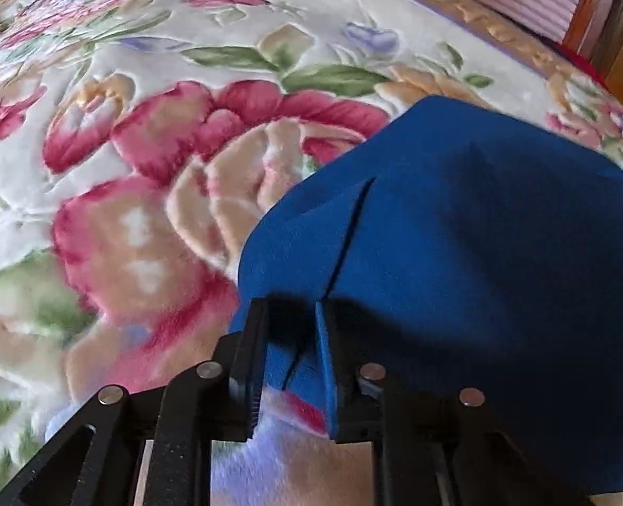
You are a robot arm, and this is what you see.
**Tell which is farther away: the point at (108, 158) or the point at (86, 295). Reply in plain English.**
Probably the point at (108, 158).

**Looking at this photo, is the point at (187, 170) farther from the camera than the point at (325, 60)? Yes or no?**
no

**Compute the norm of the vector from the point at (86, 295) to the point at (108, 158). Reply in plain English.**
Around 0.098 meters, point to point.

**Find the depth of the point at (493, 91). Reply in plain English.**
Close to 0.298 meters.

